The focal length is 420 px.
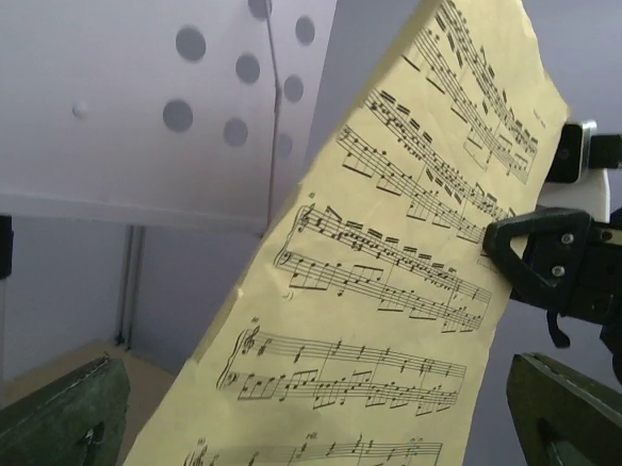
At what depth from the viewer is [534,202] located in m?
0.250

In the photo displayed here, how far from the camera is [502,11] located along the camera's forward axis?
18.5 cm

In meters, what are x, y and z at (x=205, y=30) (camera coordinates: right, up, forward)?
(-0.065, 0.124, 0.253)

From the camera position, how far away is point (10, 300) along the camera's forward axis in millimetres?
685

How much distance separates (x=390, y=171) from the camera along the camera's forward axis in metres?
0.169

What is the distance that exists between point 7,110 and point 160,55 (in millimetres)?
83

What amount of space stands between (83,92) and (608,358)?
2.482ft

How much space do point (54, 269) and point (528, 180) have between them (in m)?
0.784

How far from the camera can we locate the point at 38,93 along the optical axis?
20.2 centimetres

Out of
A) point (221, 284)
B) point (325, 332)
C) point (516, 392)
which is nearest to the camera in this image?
point (516, 392)

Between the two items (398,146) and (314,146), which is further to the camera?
(314,146)

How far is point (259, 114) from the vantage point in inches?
11.52

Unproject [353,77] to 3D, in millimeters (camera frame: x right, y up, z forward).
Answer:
(71, 262, 698)

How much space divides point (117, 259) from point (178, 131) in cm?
72.3

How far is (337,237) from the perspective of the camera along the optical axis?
0.158 m

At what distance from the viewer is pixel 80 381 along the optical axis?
0.079m

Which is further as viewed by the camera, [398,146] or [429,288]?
[429,288]

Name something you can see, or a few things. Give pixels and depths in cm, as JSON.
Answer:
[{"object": "sheet", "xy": [395, 295], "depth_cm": 18.8}]
